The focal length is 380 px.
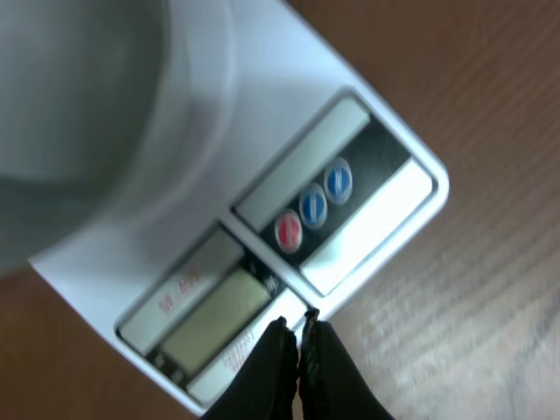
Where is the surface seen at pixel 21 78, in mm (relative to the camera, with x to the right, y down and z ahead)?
(-93, -47, 141)

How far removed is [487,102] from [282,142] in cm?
9.1

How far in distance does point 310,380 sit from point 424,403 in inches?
4.96

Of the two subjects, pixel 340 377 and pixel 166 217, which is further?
pixel 166 217

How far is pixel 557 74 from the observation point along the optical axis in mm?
154

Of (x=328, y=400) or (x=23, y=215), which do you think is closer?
(x=328, y=400)

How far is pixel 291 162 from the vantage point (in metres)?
0.151

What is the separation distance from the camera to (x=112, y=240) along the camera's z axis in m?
0.160

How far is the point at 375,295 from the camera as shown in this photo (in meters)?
0.170

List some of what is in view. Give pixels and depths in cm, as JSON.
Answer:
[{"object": "pale bowl", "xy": [30, 128], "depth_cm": 14.2}, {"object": "white scale", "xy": [375, 228], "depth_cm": 15.4}, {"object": "grey LCD", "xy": [211, 321], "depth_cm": 16.2}]

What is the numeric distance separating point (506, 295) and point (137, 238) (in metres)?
0.162

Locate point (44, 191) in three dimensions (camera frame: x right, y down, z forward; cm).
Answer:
(-8.4, -0.7, 14.1)

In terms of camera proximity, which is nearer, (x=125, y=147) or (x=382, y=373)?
(x=125, y=147)

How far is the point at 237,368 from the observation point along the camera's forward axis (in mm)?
165

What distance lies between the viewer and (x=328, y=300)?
0.159 m

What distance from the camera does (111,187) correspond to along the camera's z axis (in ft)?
0.438

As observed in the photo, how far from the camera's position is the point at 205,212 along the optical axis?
0.155m

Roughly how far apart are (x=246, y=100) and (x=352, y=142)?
0.045 meters
